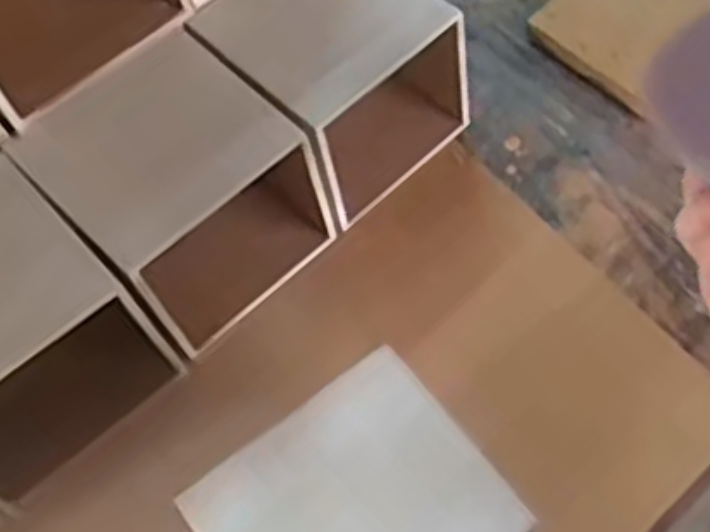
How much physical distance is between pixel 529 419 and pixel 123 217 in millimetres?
252

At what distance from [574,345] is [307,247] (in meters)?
0.176

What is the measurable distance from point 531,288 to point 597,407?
0.080m

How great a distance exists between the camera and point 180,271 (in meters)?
0.631

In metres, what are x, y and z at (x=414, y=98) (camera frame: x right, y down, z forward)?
(0.040, -0.109, 0.645)

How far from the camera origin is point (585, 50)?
0.667 m

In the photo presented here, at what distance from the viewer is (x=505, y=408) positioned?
0.589m

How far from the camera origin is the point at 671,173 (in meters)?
0.608

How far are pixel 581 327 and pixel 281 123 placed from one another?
20.6 cm

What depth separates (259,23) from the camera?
56.4 cm

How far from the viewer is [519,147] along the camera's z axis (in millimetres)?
651

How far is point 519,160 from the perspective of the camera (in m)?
0.649

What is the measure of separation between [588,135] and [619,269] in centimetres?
10.3

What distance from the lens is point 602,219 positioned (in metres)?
0.618

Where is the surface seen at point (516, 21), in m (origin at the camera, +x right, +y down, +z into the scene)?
(0.117, -0.178, 0.701)

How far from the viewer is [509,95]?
2.206 ft

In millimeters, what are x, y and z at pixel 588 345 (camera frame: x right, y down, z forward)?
(137, 47, 568)
